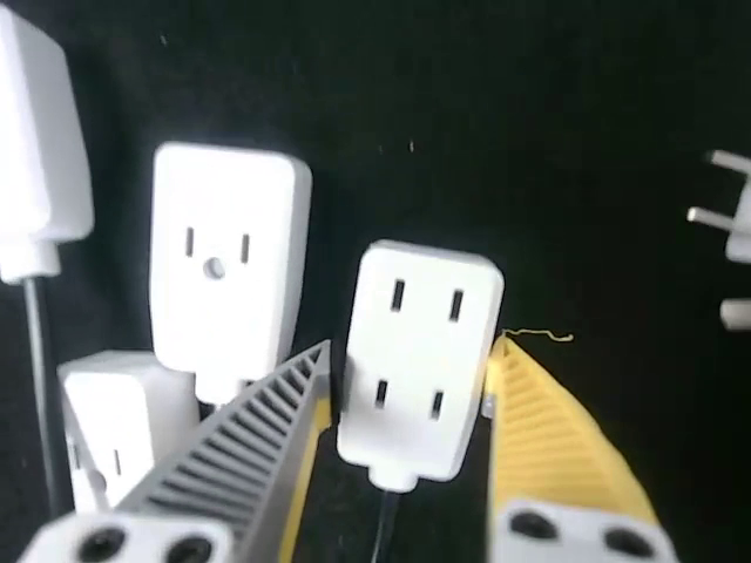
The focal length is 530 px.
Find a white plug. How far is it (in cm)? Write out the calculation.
Position in the image: (426, 307)
Edges: (396, 490), (436, 248)
Apparent size = sqrt((436 - 396)^2 + (490 - 248)^2) = 245 px
True size ≈ 5.4 cm
Distance from the camera = focal length * true size / apparent size = 530 * 5.4 / 245 = 11.7 cm
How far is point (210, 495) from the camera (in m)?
0.082
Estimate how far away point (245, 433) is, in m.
0.095
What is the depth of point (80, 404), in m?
0.113
